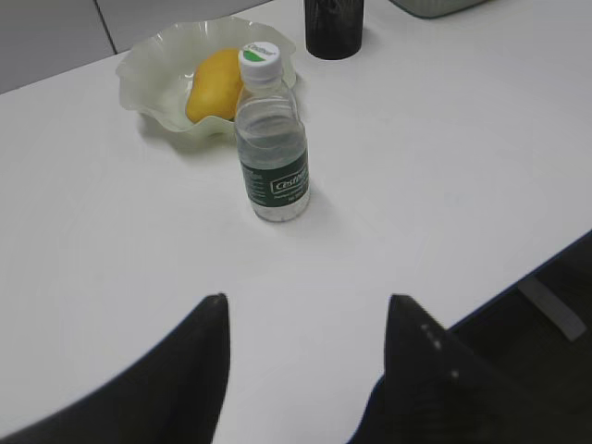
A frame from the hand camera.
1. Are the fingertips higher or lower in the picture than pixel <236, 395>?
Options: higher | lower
higher
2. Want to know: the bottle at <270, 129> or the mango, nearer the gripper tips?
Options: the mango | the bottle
the bottle
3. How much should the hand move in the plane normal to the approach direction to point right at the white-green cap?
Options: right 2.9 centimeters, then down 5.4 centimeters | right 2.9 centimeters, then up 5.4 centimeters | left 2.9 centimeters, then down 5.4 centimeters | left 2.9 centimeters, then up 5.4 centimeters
left 2.9 centimeters, then up 5.4 centimeters
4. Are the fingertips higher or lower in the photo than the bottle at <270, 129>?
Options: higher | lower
lower
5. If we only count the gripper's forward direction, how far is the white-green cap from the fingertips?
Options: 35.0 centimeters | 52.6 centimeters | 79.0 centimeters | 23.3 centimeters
23.3 centimeters
